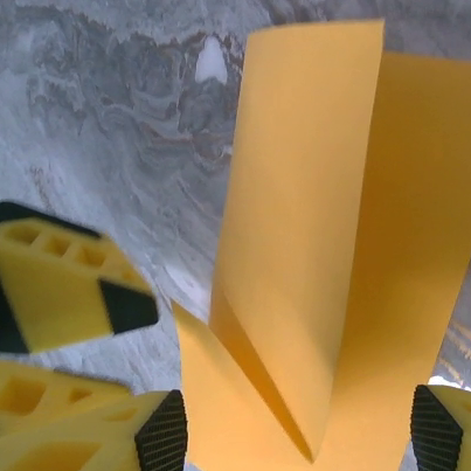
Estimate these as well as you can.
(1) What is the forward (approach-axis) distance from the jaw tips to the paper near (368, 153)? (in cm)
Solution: 6 cm
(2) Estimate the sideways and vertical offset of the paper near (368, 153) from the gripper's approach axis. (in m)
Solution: Right: 0.02 m, then up: 0.04 m
